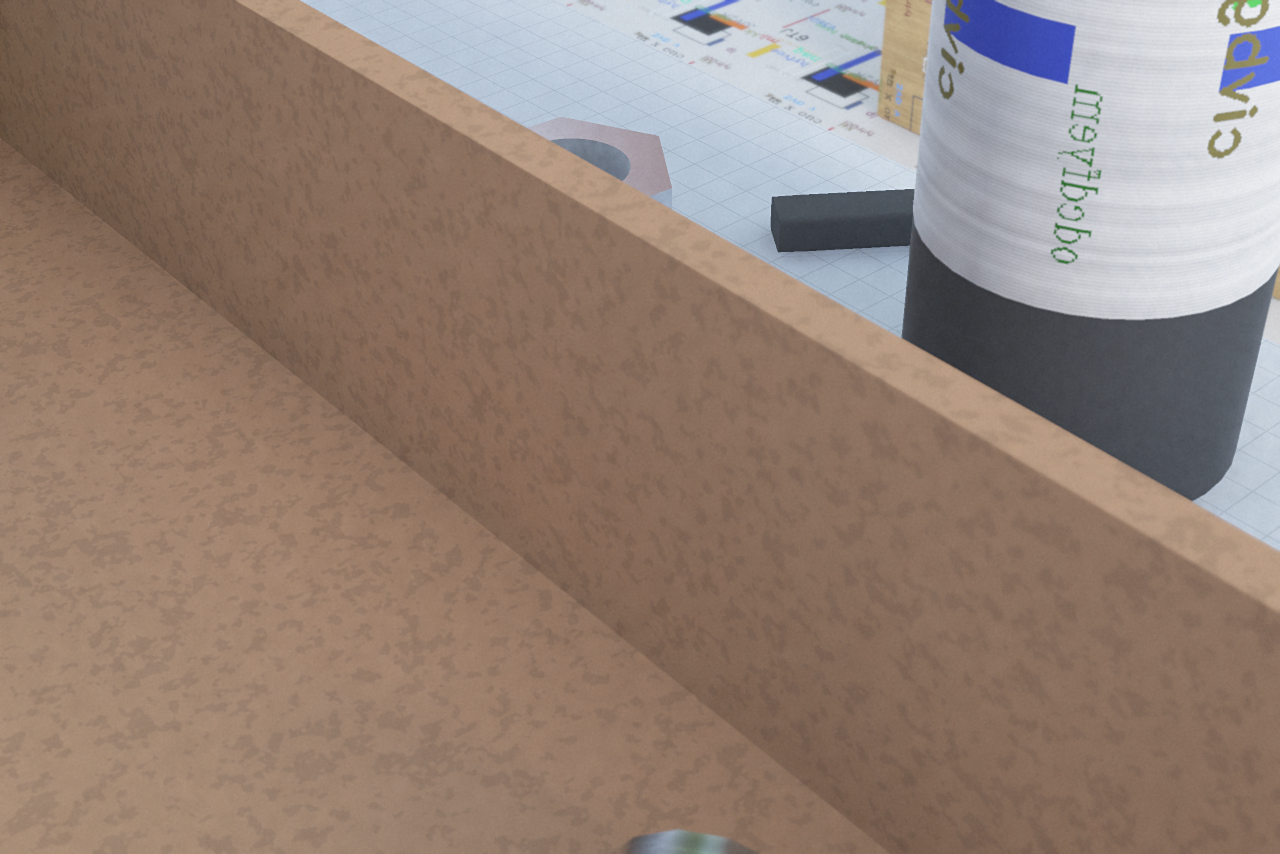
What is the depth value of the plug at pixel (842, 220)? A rough figure will do.
37 cm
From this vantage point, how far off is the surface at (565, 743)? A rough figure will do.
26 cm
Between the surface at (964, 458) and the surface at (645, 26), which is nearer the lens?
the surface at (964, 458)
need distance the plug at pixel (842, 220) to the surface at (565, 743)
A rough figure will do.
15 cm
Which of the surface at (1260, 586) or the surface at (273, 329) is the shorter distance from the camera?
the surface at (1260, 586)
How far does the surface at (28, 207) lie from the point of view of this shot? A rough figure will do.
38 cm
